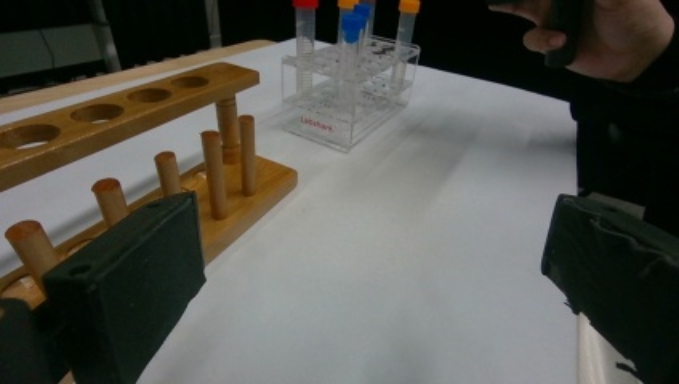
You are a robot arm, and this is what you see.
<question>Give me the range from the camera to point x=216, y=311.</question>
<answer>18.4 cm</answer>
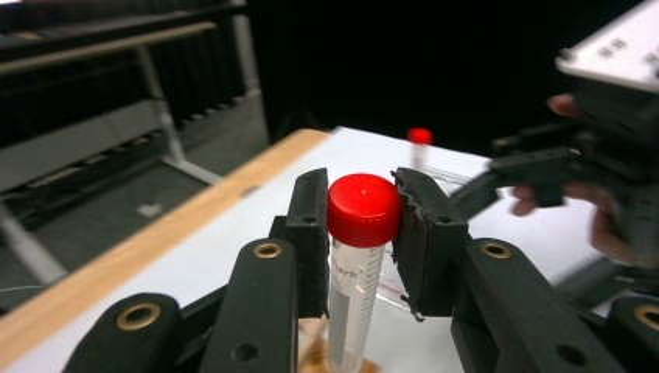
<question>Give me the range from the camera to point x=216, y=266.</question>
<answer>40.0 cm</answer>
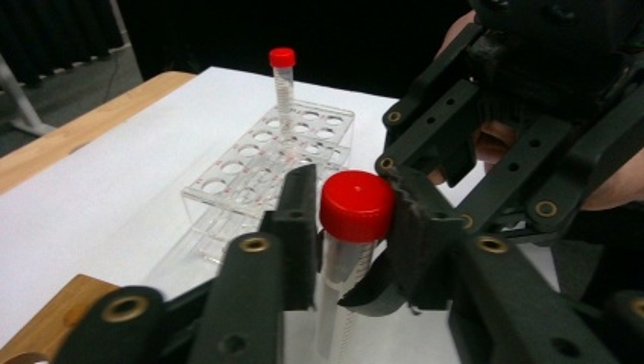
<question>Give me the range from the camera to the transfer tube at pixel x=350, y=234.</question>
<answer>8.8 cm</answer>
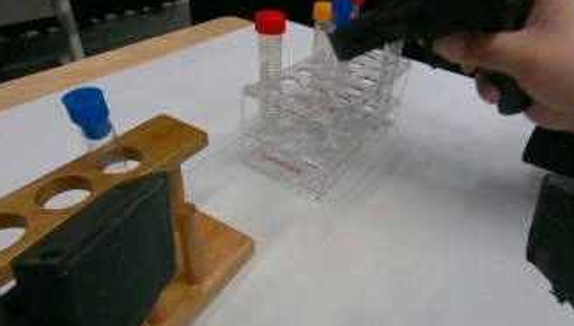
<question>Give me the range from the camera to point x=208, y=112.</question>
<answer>40.6 cm</answer>
